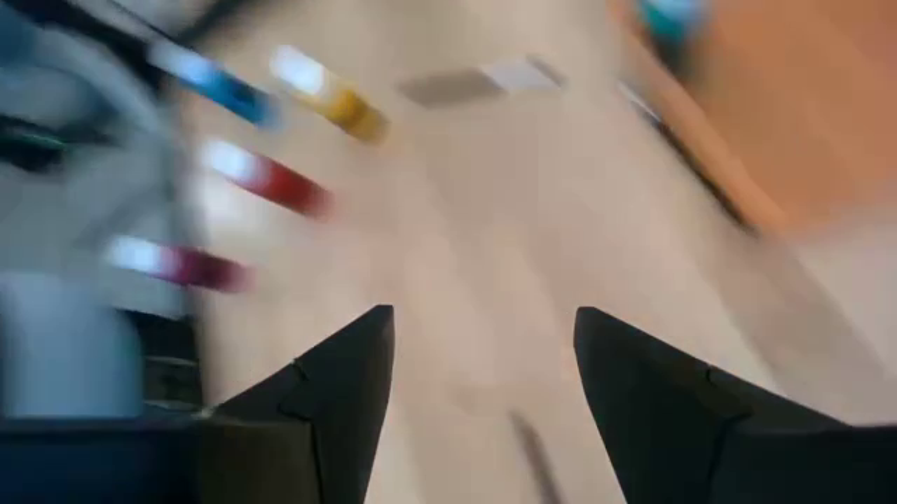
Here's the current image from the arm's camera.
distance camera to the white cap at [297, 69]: 34.7 cm
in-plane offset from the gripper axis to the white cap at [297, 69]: 12.5 cm to the left, 6.2 cm up
